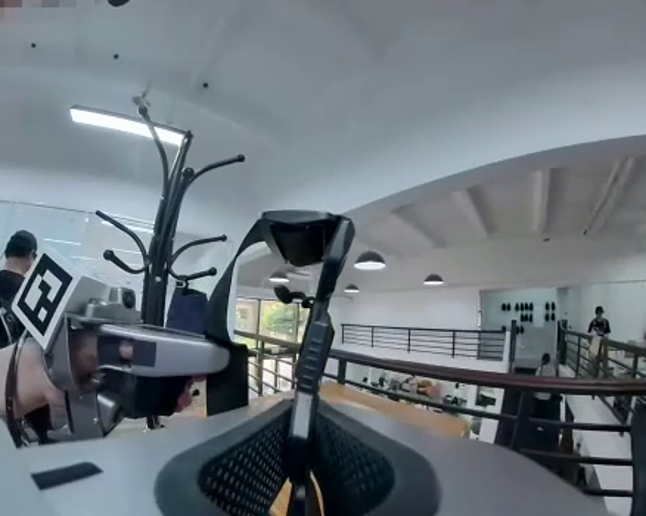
What's the camera depth reading for point (x=292, y=105)? In feet, please. Leave out the unit.
7.7
Say the depth of point (x=406, y=161). In feet, please. Leave out the unit.
4.9
How far is point (x=406, y=161) away from point (x=403, y=115)? In feet, please. Leave out the unit.
1.4
I need to know if point (x=460, y=344) is closer than 30 ft to the camera.
yep
Tell me how far it is between point (x=347, y=149) and point (x=292, y=105). In feet, please. Leave out the unit.
3.3
Is point (x=347, y=149) nearer the camera than point (x=127, y=176) is?
yep
